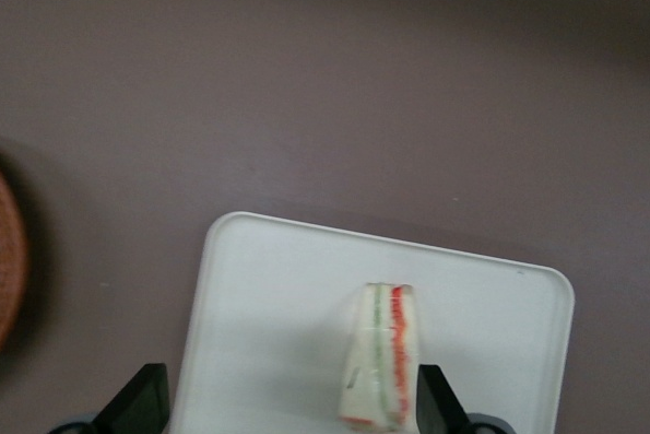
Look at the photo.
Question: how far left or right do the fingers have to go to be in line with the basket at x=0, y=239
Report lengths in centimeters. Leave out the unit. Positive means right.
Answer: -28.4

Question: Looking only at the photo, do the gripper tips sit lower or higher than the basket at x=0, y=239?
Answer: lower

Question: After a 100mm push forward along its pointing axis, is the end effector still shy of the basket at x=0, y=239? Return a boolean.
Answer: true

